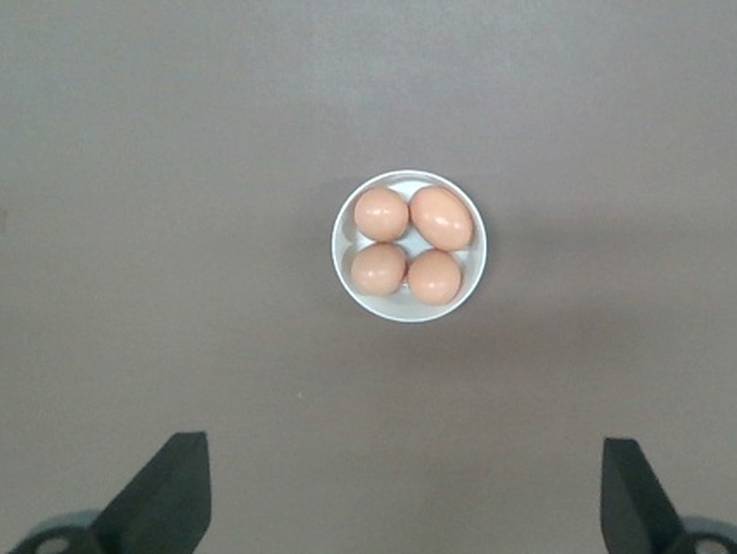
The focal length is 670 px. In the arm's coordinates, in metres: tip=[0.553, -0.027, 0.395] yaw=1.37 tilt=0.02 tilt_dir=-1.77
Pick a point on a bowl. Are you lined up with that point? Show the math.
Bowl: at (400, 307)
Going straight down, the gripper lands at: (447, 234)
Offset right in the image ~ -0.038 m
Offset up in the image ~ -0.058 m
Image right, in the arm's axes = (cos(yaw), sin(yaw)) = (cos(1.37), sin(1.37)) = (0.199, 0.980)
Image up, in the arm's axes = (-sin(yaw), cos(yaw)) = (-0.980, 0.199)
Move = offset right * image right + offset up * image up = -0.038 * (0.199, 0.980) + (-0.058) * (-0.980, 0.199) = (0.049, -0.049) m
Goal = tip + move = (0.553, -0.027) + (0.049, -0.049) = (0.602, -0.076) m
Distance to move = sqrt(0.049**2 + (-0.049)**2) = 0.069 m
Lined up (within 0.02 m)? 0.069 >= 0.02, so no
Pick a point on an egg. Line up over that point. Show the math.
Egg: at (438, 212)
Going straight down, the gripper lands at: (447, 234)
Offset right in the image ~ -0.006 m
Offset up in the image ~ 0.018 m
Image right, in the arm's axes = (cos(yaw), sin(yaw)) = (cos(1.37), sin(1.37)) = (0.199, 0.980)
Image up, in the arm's axes = (-sin(yaw), cos(yaw)) = (-0.980, 0.199)
Move = offset right * image right + offset up * image up = -0.006 * (0.199, 0.980) + 0.018 * (-0.980, 0.199) = (-0.019, -0.002) m
Goal = tip + move = (0.553, -0.027) + (-0.019, -0.002) = (0.534, -0.029) m
Distance to move = sqrt((-0.019)**2 + (-0.002)**2) = 0.019 m
Already lined up (within 0.02 m)? 0.019 < 0.02, so yes
